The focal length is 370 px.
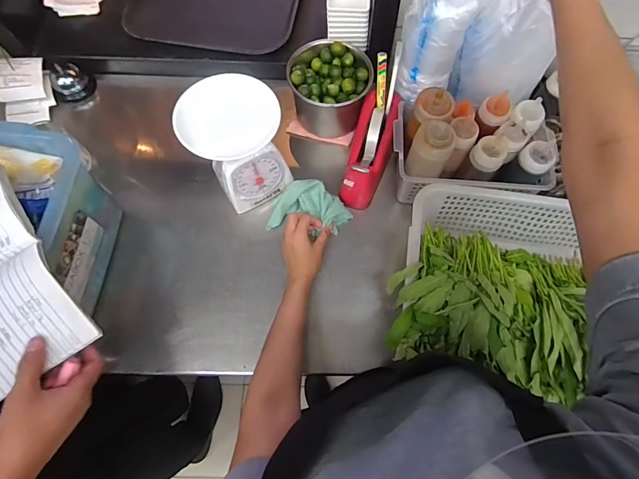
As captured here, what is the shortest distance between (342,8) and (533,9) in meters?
0.331

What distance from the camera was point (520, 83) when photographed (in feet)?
1.976

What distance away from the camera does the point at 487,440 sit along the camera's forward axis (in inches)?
9.54

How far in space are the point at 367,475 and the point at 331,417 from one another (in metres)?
0.071

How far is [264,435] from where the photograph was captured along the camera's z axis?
36.9 cm

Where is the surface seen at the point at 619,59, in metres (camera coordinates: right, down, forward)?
(0.277, -0.166, 0.321)

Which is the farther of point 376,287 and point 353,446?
point 376,287

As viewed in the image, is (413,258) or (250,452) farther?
(413,258)

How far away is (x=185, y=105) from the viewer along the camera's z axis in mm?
570

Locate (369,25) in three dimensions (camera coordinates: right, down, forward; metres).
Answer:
(0.097, -0.405, 0.686)

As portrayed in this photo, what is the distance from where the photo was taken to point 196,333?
0.626 m

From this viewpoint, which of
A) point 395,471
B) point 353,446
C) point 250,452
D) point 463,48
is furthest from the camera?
point 463,48

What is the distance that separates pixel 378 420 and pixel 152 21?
0.892 meters

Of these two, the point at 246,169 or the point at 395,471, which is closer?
the point at 395,471

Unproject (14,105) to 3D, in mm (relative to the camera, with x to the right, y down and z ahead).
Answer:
(-603, -267, 765)

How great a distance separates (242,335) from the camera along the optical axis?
622 millimetres

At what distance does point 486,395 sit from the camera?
284 millimetres

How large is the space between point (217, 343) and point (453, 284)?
39.1 centimetres

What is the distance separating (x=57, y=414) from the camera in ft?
1.336

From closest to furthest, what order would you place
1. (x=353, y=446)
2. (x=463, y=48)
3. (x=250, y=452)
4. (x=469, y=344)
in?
1. (x=353, y=446)
2. (x=250, y=452)
3. (x=469, y=344)
4. (x=463, y=48)

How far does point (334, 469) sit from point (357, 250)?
1.445ft

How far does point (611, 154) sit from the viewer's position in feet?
0.967

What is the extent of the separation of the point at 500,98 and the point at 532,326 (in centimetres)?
35.8
